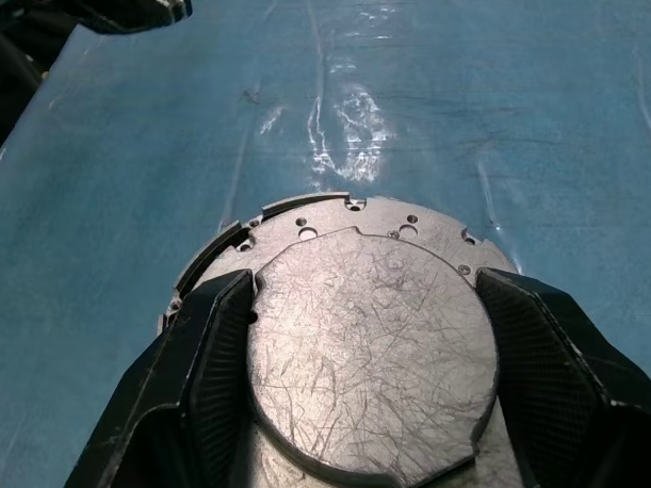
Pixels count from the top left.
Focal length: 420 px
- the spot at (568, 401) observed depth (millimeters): 66
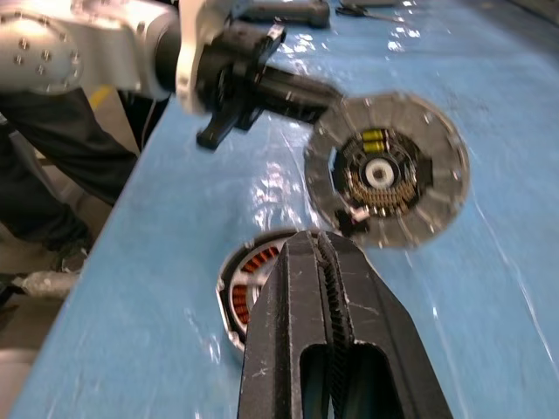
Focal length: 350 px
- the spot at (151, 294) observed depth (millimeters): 222
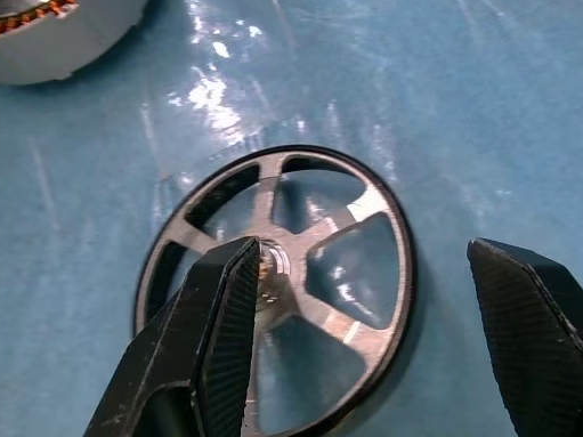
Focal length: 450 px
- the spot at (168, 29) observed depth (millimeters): 181
